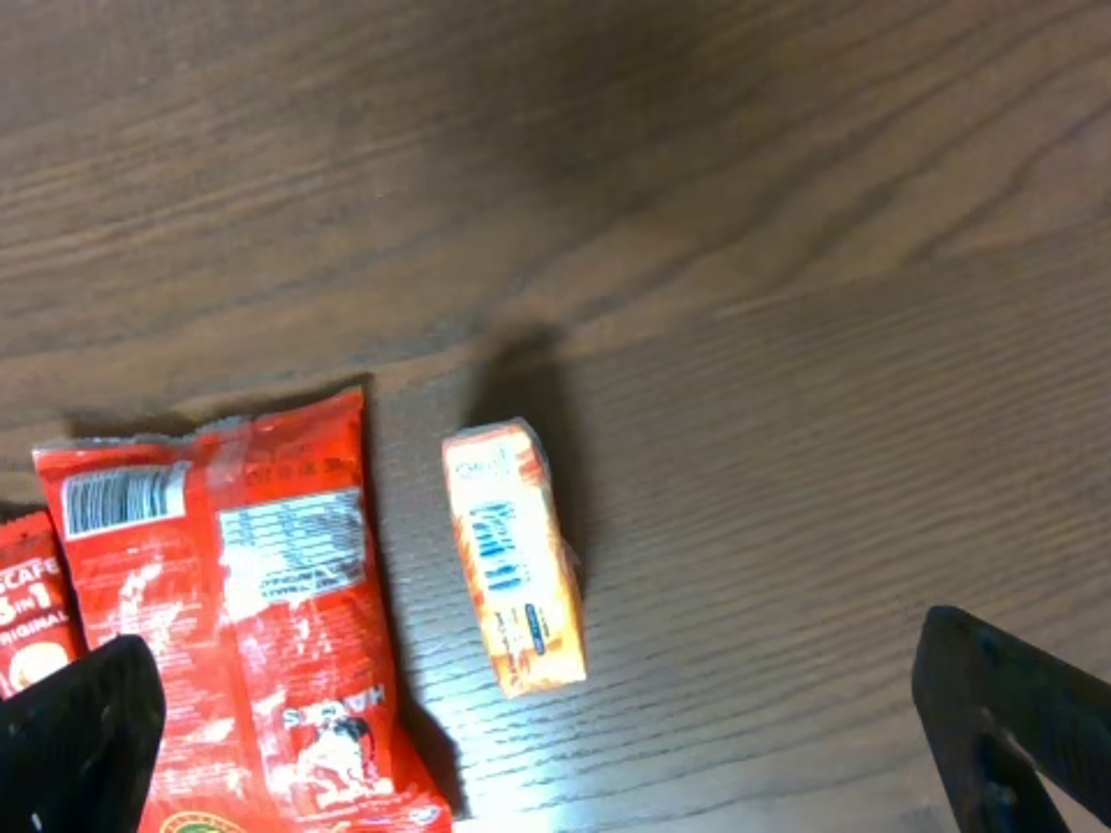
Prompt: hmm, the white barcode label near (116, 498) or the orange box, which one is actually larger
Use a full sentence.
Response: In the comparison of the white barcode label near (116, 498) and the orange box, the larger is the orange box.

